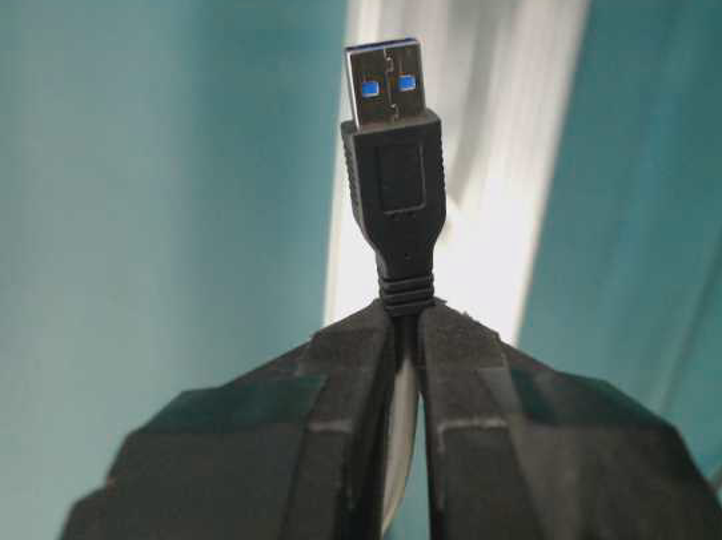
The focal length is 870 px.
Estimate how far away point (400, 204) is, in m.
0.150
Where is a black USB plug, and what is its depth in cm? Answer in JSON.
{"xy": [392, 135], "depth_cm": 14.4}
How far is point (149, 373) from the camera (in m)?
0.292
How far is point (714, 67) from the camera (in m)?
0.281
